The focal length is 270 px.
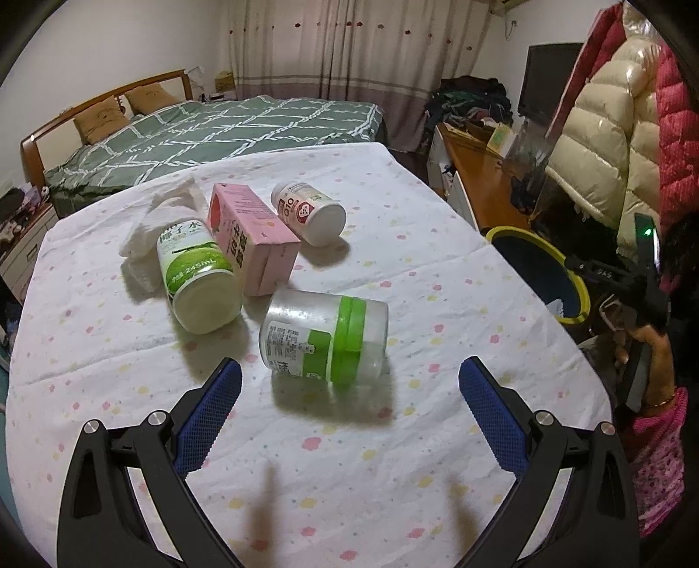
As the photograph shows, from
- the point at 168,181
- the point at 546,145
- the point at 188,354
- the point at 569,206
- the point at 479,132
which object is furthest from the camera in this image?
the point at 479,132

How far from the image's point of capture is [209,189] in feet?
1.054

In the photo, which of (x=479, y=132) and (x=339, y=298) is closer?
(x=339, y=298)

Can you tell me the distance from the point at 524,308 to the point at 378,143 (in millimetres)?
376

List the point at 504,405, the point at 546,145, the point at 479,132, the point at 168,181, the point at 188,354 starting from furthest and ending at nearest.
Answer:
the point at 479,132, the point at 546,145, the point at 168,181, the point at 188,354, the point at 504,405

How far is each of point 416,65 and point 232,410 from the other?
309.0cm

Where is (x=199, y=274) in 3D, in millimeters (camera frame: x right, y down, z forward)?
(-92, -8, 150)

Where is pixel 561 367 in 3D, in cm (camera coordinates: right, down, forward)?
(20.4, 7.6, 18.7)

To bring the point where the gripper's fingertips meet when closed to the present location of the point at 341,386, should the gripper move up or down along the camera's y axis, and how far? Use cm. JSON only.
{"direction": "down", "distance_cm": 3.0}

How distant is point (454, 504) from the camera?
116 millimetres

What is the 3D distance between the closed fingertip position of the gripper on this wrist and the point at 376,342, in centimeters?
2.1

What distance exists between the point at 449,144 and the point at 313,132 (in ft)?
2.574

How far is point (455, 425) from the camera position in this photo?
0.154 meters

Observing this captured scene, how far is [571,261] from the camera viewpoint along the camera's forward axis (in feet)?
0.926

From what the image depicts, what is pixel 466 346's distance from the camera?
19.9cm

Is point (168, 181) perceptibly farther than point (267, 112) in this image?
No

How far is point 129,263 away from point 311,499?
0.246m

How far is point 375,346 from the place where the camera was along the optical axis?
5.62 inches

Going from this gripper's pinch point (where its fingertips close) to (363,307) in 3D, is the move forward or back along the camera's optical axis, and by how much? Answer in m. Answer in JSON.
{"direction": "forward", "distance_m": 0.027}

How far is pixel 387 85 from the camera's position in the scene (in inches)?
86.74

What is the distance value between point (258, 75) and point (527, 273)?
3.322 meters

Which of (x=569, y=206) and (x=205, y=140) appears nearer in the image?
(x=569, y=206)

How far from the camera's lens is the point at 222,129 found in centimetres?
118.0

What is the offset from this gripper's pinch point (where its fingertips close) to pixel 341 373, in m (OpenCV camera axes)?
(-0.003, 0.014, 0.018)

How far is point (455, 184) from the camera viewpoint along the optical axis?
1009 mm

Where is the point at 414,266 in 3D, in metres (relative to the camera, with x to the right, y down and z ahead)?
(0.066, -0.021, 0.257)
